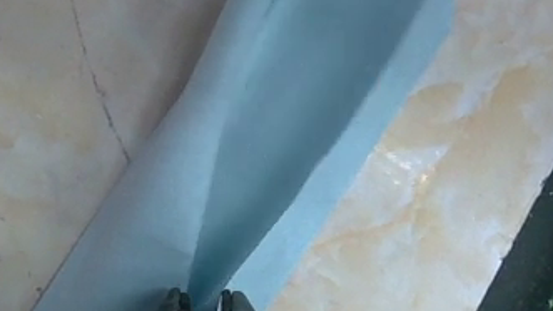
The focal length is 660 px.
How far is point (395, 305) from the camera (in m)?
0.177
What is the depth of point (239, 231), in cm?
16.4
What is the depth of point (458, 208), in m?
0.179
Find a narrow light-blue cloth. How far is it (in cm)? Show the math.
Location: (333, 24)
Endpoints: (191, 80), (354, 175)
Size in pixels = sqrt((354 - 191)^2 + (175 - 80)^2) = 189 px
Physical size ≈ 4.9 cm
Depth = focal length * physical size / size in pixels = 660 * 4.9 / 189 = 17.1 cm
